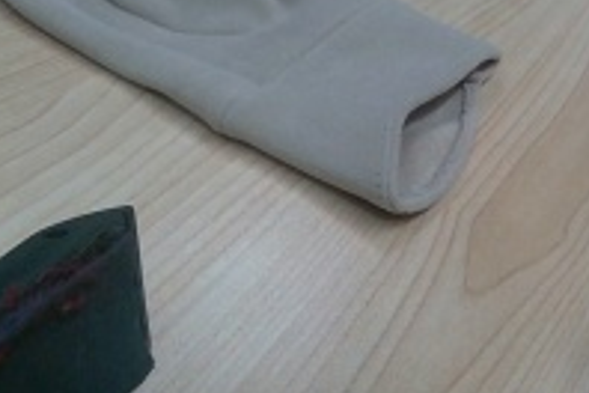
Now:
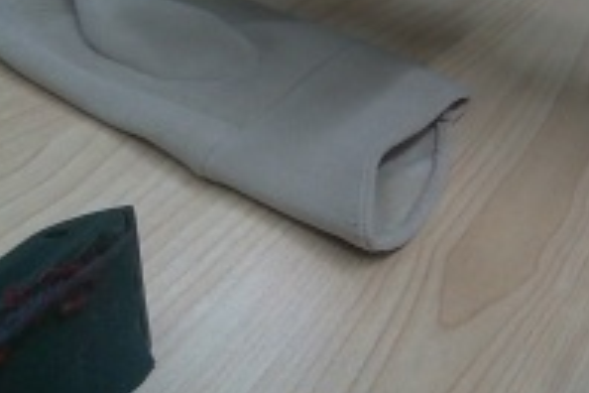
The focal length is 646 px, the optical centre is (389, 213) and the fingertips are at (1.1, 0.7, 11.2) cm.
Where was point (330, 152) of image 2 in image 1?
[354, 110]
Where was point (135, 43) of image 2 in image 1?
out of view
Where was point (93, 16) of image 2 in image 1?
out of view
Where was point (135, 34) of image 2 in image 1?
out of view
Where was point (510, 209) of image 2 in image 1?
[539, 174]
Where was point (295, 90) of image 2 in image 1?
[318, 46]
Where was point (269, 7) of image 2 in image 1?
out of view
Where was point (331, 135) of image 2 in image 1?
[355, 93]
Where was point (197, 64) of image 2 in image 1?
[217, 17]
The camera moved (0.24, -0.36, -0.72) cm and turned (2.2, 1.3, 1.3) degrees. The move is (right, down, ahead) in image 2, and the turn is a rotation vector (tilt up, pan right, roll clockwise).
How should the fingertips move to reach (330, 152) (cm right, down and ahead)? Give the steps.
Same point in image 1: (354, 110)
Lens distortion: small
Corrected for the turn = (354, 110) rotated by (-2.2, -1.3, -1.3) degrees = (337, 136)
Disparity in y = 136 - 152 = -16 px
Pixels from centre = 136 - 213 = -77 px
Depth = (focal length · move down - pixels from centre · move ahead) / disparity = (646 · (-0.36) - (-77) · (-0.72)) / (-16) = (-232.56 - 55.44) / (-16) = -288 / (-16) = 18.0 cm
Right of the camera = (x - centre x) · depth / focal length = (330 - 389) · 18.0 / 646 = -1.6 cm
Down from the camera = (y - centre y) · depth / focal length = (152 - 213) · 18.0 / 646 = -1.7 cm
Offset = (right, down, depth) - fingertips = (-1.6, -1.7, 18.0) - (1.1, 0.7, 11.2) = (-2.7, -2.4, 6.8) cm
Between the fingers? no
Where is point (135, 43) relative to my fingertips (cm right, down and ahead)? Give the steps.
Same point in image 1: out of view, so can't triangulate
Depth ≈ 21.6 cm
Right of the camera = (x - centre x) · depth / focal length = (135 - 389) · 21.6 / 646 = -8.5 cm
Down from the camera = (y - centre y) · depth / focal length = (43 - 213) · 21.6 / 646 = -5.7 cm
Offset = (right, down, depth) - fingertips = (-8.5, -5.7, 21.6) - (1.1, 0.7, 11.2) = (-9.6, -6.4, 10.4) cm
Between the fingers? no
